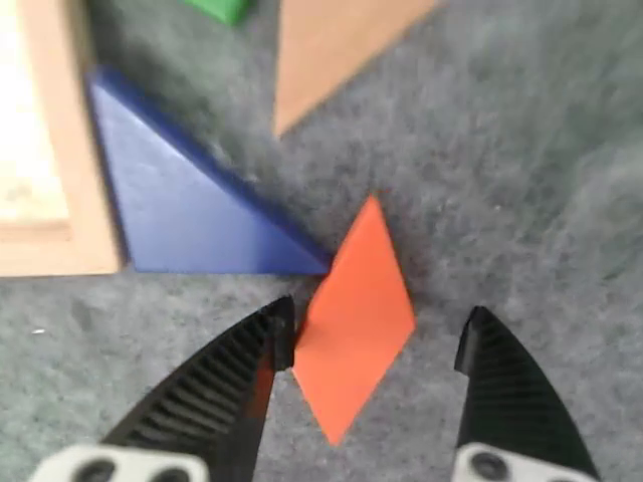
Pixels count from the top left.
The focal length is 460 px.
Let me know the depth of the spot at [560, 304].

12.7 cm

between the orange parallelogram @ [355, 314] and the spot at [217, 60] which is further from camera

the orange parallelogram @ [355, 314]

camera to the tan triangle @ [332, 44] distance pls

10.1 cm

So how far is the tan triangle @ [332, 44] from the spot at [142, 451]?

8.7 cm

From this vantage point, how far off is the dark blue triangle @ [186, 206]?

10.9 cm

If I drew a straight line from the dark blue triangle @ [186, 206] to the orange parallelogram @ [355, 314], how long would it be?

5.3 cm

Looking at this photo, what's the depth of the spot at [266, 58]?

10.3 cm

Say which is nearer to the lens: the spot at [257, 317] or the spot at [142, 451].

the spot at [142, 451]

